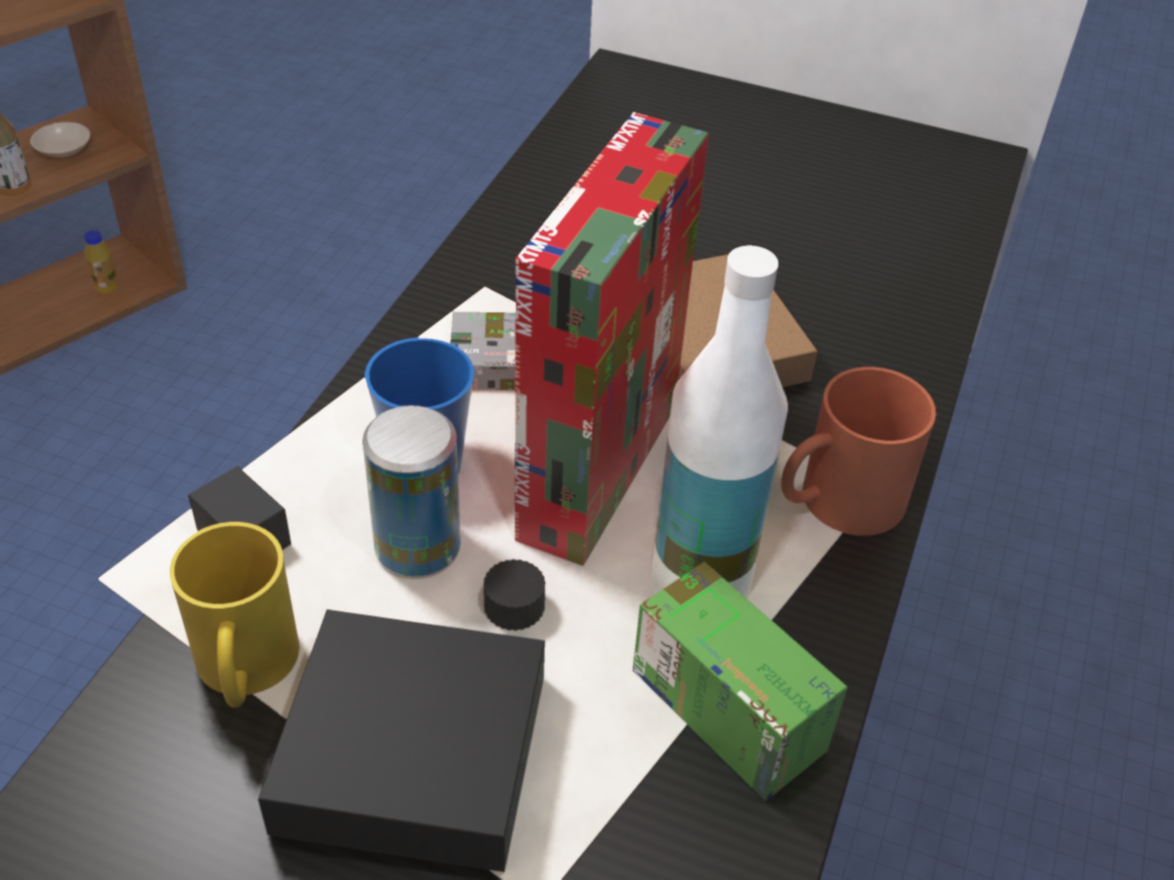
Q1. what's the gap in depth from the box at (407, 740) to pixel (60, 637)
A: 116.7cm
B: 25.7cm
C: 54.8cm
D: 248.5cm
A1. A

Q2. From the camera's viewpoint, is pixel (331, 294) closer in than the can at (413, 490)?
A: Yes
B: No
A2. B

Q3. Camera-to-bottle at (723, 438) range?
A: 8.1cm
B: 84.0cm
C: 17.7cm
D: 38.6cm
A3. B

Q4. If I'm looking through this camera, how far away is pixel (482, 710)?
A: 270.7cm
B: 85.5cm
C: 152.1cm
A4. B

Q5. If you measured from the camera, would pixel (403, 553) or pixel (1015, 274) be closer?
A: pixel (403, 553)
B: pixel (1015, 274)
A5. A

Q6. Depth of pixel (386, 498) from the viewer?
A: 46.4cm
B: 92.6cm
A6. B

